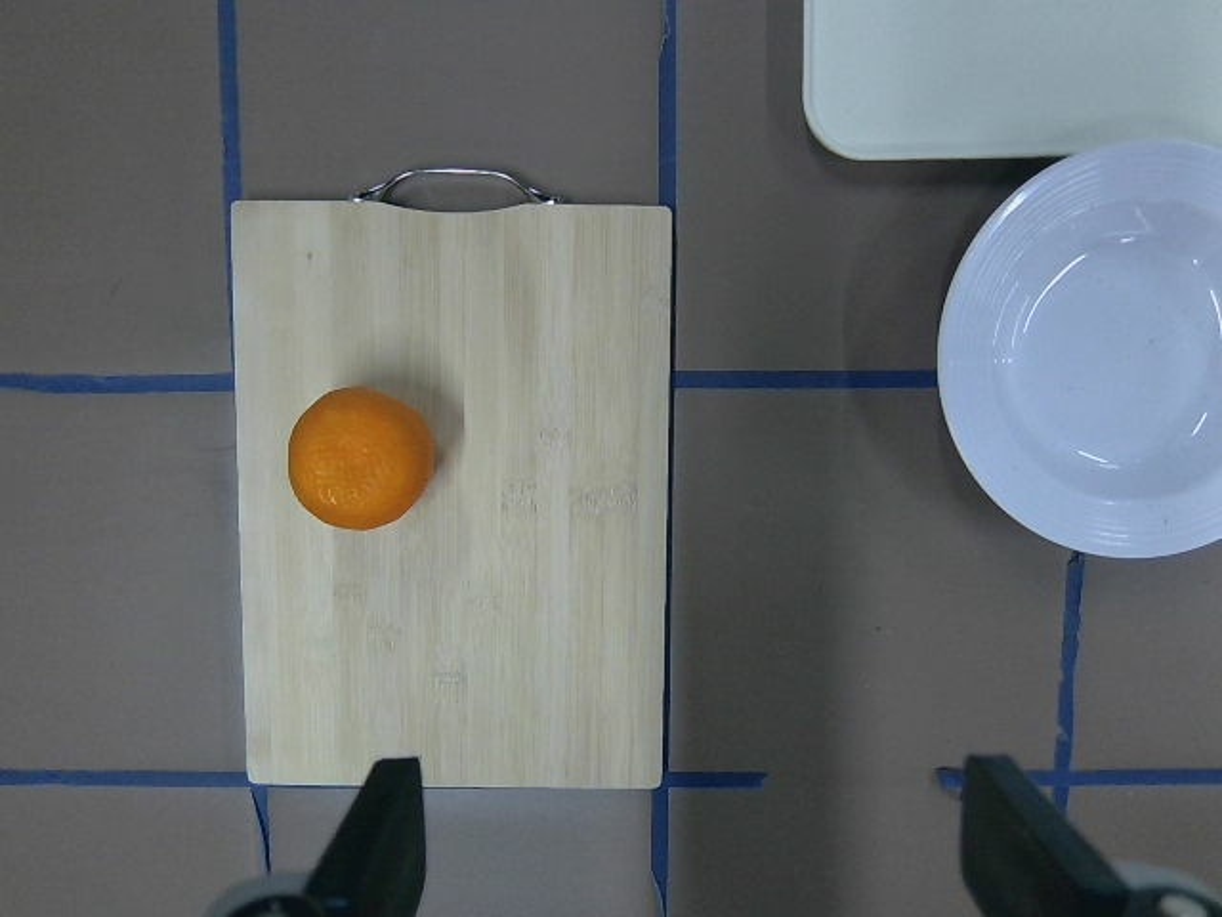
(1) Would you mind estimating how wide the orange near (359, 455) is?
Solution: About 7.1 cm.
(2) distance from camera to the orange near (359, 455)?
Solution: About 43.1 cm.
